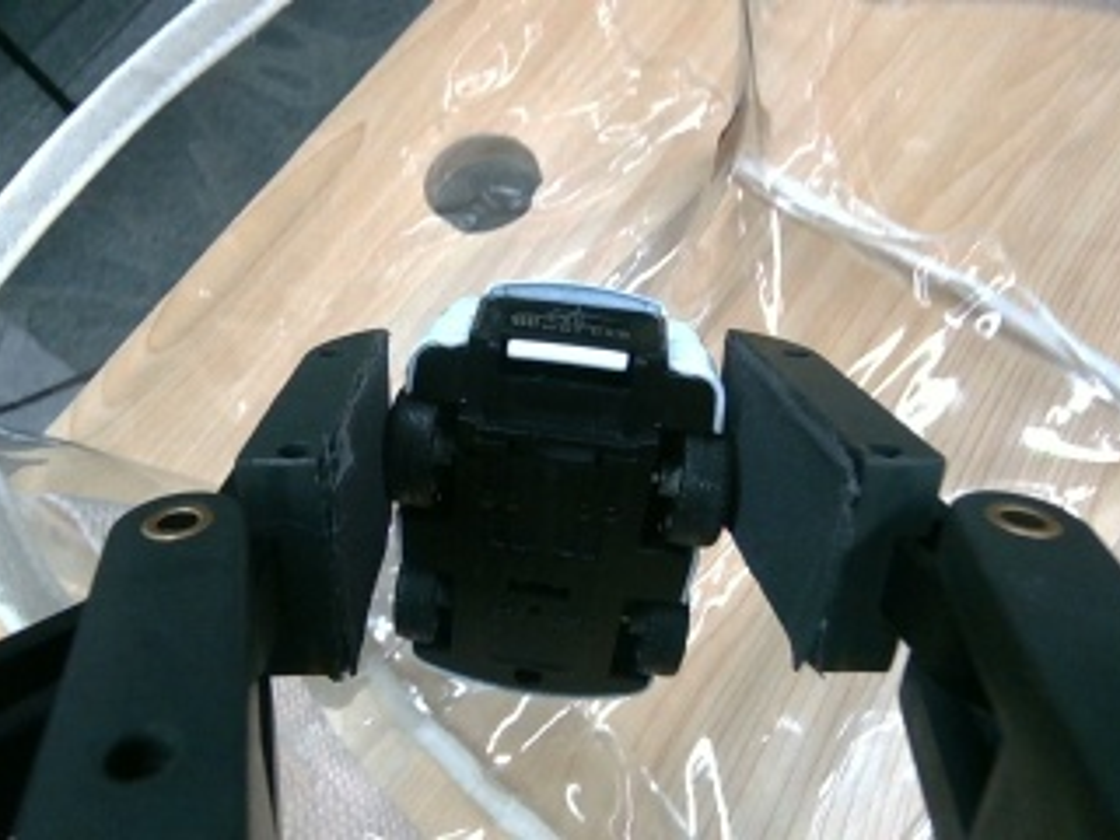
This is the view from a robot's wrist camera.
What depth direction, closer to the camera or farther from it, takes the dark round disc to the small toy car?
Closer.
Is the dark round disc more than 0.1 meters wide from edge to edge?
No.
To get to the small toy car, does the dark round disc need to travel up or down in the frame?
Down.
